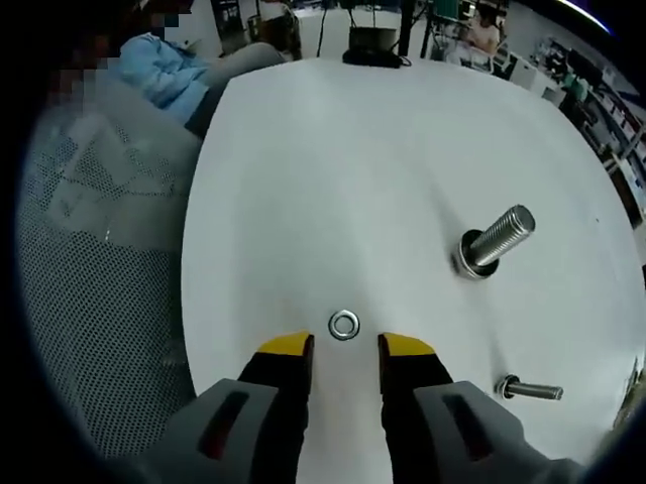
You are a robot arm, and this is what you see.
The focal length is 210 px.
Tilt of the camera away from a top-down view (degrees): 24°
